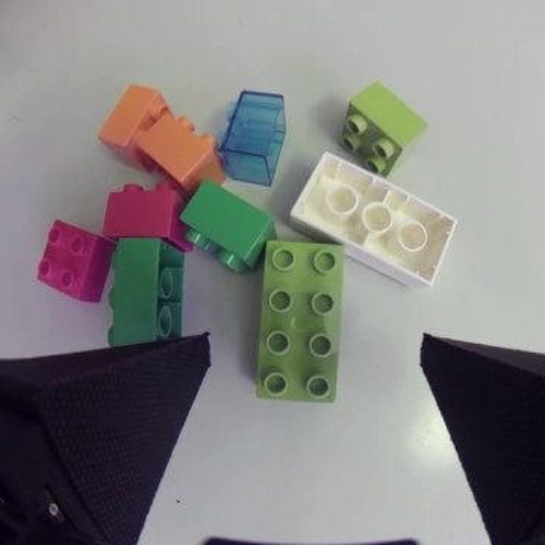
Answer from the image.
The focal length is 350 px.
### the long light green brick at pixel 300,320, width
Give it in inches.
That'd be about 1.2 in.

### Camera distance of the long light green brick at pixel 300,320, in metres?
Around 0.129 m.

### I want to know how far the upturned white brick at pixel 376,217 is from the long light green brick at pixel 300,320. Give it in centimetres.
That's roughly 5.2 cm.

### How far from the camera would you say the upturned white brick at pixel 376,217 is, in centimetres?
Close to 14.2 cm.

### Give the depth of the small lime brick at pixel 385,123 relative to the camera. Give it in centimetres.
Its depth is about 13.5 cm.

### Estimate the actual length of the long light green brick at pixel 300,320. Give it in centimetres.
I make the long light green brick at pixel 300,320 about 6.1 cm.

